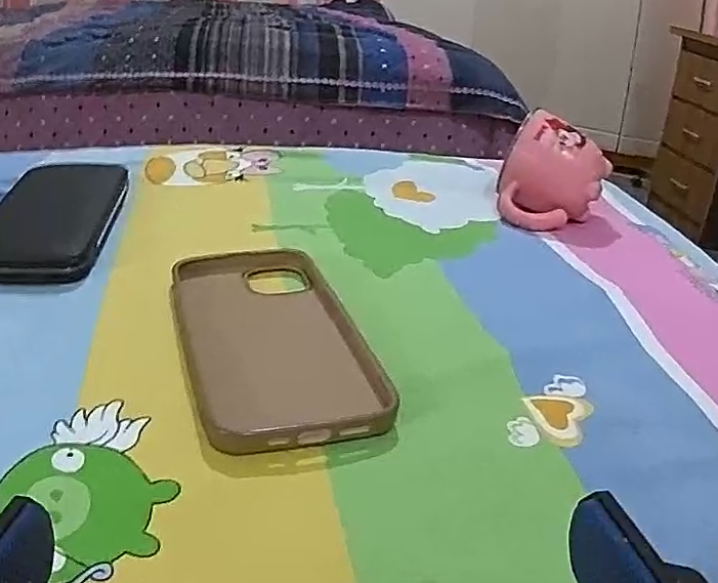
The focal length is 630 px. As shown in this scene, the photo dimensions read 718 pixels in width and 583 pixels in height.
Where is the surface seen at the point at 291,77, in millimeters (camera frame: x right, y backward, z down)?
(-120, -1123, -397)

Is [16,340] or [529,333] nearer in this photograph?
[16,340]

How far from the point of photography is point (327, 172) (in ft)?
1.614

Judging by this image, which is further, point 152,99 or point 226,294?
point 152,99

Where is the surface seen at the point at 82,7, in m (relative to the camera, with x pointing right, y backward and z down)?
(-1.043, -2.111, -1.117)

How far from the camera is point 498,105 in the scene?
118.7cm

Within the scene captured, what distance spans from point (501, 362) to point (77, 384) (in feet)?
0.629

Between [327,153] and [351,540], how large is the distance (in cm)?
39.2

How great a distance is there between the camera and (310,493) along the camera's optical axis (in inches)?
8.26

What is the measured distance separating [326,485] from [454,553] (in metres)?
0.051

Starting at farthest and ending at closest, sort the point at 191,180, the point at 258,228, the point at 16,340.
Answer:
the point at 191,180
the point at 258,228
the point at 16,340

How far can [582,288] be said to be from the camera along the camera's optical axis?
0.378m

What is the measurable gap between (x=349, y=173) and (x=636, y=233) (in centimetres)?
23.6

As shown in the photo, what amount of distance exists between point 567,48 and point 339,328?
2.670 m

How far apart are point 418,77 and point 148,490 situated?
3.587 feet

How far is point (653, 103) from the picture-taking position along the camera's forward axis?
2.706 meters

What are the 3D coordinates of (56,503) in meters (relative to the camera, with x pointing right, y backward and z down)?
(-0.101, -0.187, 0.071)

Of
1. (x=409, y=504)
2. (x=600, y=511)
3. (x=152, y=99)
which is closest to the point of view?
(x=600, y=511)

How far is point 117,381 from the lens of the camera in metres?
0.249

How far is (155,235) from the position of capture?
379mm

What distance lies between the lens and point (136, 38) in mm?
1128

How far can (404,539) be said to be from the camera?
19.5cm

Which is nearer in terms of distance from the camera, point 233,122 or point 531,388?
point 531,388
